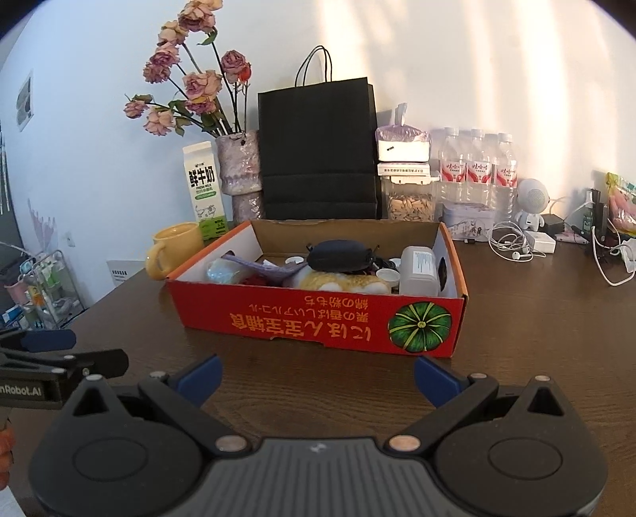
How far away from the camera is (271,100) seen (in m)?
0.55

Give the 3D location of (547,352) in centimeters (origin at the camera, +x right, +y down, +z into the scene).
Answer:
(25.5, 7.3, 25.1)

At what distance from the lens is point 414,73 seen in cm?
51.7

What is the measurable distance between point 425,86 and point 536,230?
16.55 inches

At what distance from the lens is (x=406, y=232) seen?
0.45 m

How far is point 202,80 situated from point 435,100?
0.51 m

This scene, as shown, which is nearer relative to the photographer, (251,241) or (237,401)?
(237,401)

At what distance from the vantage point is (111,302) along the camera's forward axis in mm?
448

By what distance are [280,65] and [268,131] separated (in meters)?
0.21

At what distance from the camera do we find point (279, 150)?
59.6 centimetres

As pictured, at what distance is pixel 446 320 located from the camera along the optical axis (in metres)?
0.25

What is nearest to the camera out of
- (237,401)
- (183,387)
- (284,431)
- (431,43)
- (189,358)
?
(183,387)

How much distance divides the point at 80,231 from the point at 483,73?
5.747 feet

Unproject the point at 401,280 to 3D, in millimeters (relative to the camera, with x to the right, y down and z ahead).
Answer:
(84, -6, 297)

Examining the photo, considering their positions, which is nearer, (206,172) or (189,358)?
(189,358)

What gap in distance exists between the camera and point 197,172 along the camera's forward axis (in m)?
0.61

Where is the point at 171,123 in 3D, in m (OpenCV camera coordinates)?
(-0.337, -0.372, 0.535)

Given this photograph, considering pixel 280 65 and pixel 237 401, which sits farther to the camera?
pixel 280 65

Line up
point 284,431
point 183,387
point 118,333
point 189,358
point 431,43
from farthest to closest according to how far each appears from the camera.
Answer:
point 431,43 → point 118,333 → point 189,358 → point 284,431 → point 183,387

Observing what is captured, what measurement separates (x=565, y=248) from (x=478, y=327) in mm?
416

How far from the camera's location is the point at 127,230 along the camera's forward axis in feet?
3.33

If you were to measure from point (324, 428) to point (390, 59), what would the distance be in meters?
0.72

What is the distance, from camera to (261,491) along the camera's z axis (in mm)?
41
